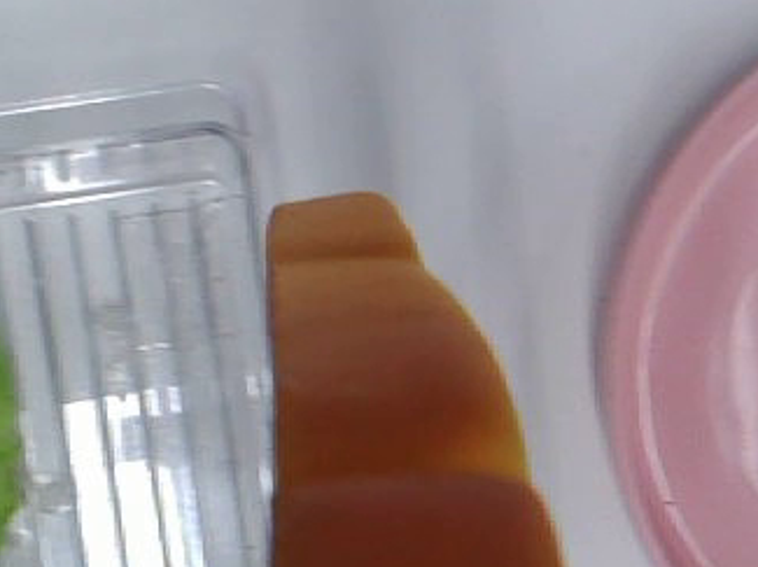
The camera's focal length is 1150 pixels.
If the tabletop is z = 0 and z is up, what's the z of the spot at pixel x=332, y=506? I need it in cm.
25.0 centimetres
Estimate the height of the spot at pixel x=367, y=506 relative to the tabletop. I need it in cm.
25.1 centimetres
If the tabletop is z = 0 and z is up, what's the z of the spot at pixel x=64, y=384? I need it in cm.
0.0 centimetres
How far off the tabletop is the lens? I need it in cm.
32.6 centimetres
